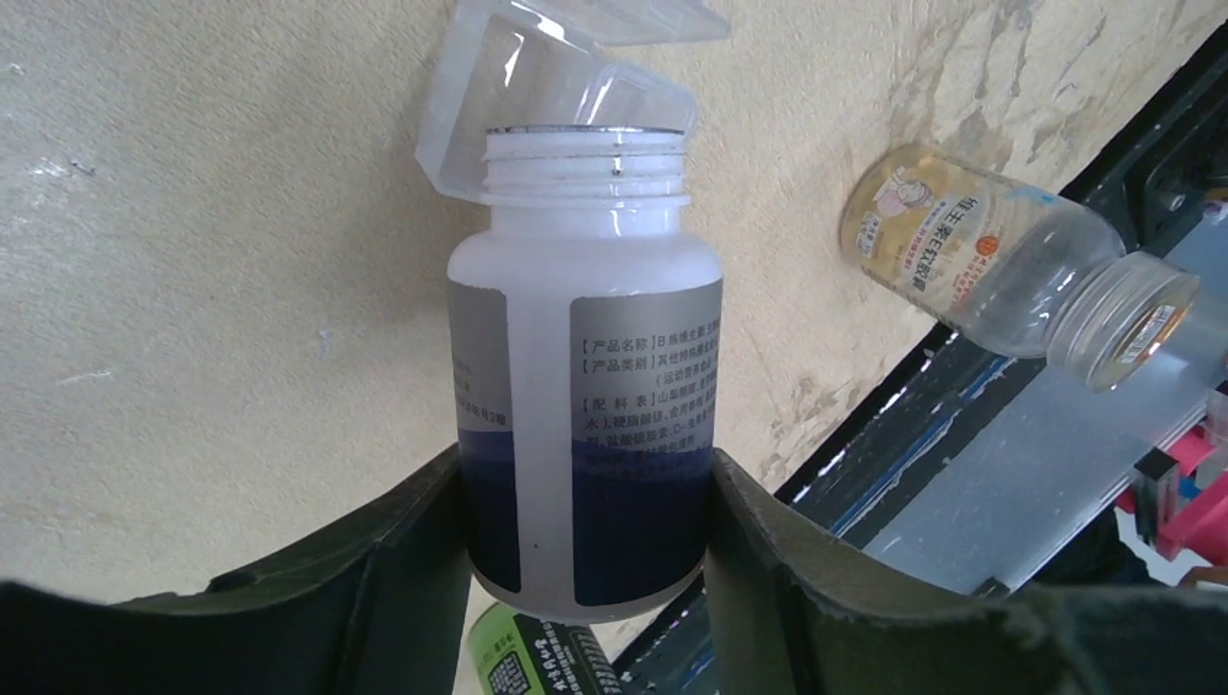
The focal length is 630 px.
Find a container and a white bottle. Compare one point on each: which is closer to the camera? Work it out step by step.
Container: at (1004, 259), depth: about 18.4 cm
White bottle: at (585, 281), depth: about 9.5 cm
Comparison: 9.5 < 18.4
Closer to the camera: white bottle
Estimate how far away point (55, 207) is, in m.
0.118
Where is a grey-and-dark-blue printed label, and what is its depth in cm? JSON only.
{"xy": [646, 336], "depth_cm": 9.8}
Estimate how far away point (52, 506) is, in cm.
14.8
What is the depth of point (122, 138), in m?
0.117
